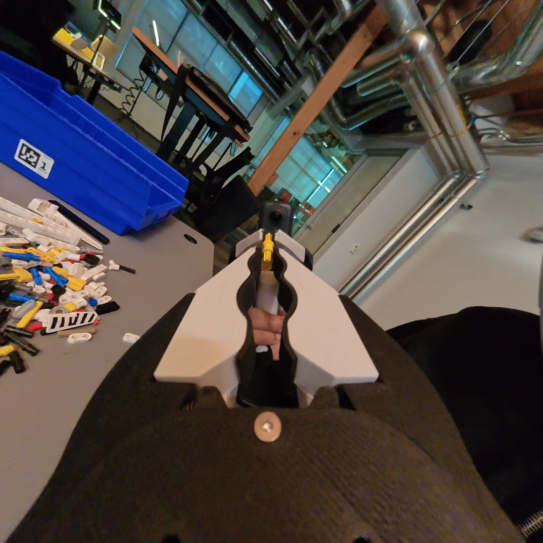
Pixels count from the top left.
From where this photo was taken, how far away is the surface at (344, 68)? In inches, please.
93.4 inches.
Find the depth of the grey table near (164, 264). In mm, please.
377 millimeters.
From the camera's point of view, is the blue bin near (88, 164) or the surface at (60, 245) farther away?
The blue bin near (88, 164).
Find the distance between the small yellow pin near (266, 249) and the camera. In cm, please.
14.2 centimeters.
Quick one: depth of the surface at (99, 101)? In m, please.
4.275 meters.
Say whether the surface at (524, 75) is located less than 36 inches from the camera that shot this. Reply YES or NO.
NO.
